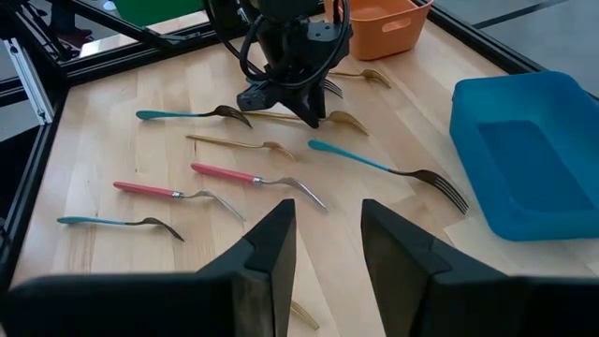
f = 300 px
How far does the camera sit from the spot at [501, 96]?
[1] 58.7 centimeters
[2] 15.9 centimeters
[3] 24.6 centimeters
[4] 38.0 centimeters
[4]
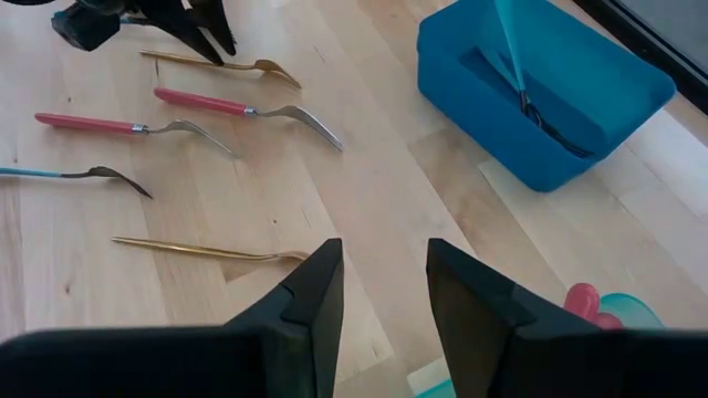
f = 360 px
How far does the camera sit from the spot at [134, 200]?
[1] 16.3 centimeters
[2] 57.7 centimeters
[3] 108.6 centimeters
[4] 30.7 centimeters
[4]
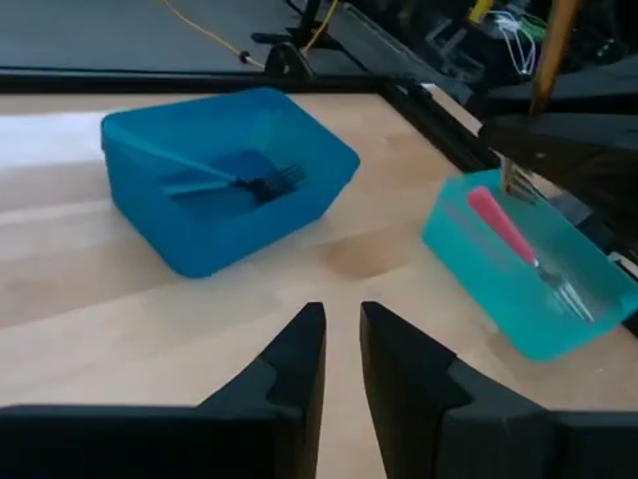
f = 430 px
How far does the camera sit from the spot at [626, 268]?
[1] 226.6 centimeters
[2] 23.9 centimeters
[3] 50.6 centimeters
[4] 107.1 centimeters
[3]
